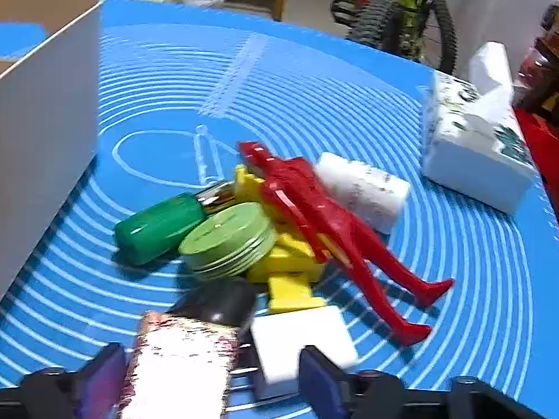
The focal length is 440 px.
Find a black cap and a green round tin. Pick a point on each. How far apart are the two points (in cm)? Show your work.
Black cap: at (222, 302), depth ≈ 19.7 cm
Green round tin: at (228, 238), depth ≈ 22.0 cm
Difference in the image plane ≈ 3.0 cm
Depth difference = 22.0 − 19.7 = 2.3 cm
Straight-line distance = √(difference in the image plane² + depth difference²) = √(3.0² + 2.3²) = 3.8 cm
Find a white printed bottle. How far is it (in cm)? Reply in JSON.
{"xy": [365, 189], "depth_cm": 26.2}
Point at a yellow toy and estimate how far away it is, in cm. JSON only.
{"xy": [289, 265], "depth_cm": 23.7}
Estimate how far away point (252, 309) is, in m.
0.20
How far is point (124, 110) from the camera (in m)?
0.36
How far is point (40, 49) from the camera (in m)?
0.17
